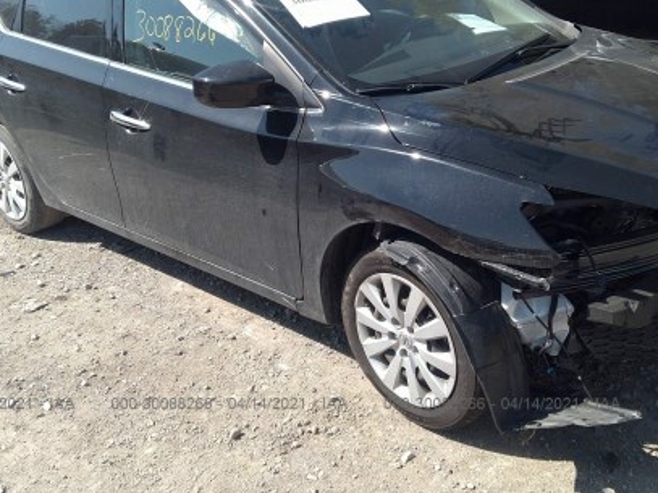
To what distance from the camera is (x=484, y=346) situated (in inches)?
115

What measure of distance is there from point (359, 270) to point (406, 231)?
0.85ft

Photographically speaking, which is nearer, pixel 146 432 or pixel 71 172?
pixel 146 432

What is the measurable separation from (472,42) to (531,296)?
1365 mm

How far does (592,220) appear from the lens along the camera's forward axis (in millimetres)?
2983

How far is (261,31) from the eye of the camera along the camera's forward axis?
3455 mm

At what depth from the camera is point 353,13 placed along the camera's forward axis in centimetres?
362

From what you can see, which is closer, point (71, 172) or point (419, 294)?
point (419, 294)

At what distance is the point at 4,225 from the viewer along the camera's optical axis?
5.55m

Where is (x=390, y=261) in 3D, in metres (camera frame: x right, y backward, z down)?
(0.22, -3.13, 0.05)

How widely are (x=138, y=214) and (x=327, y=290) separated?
1.24 m

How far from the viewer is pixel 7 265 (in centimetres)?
501

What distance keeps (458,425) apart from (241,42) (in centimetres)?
174

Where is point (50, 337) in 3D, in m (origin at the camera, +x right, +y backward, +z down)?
(-1.33, -4.25, 0.43)

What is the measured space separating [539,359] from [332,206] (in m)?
0.94

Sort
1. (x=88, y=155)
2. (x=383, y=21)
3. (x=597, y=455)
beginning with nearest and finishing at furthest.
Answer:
(x=597, y=455), (x=383, y=21), (x=88, y=155)

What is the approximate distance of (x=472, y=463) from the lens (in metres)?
3.13

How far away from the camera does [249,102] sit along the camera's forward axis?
3.31 m

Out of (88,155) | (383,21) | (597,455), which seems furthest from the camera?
(88,155)

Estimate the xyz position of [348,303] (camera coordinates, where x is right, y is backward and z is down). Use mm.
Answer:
(77, -3393, 220)

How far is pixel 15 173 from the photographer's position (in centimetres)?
520

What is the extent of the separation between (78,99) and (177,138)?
779 millimetres

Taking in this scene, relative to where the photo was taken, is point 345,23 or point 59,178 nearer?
point 345,23
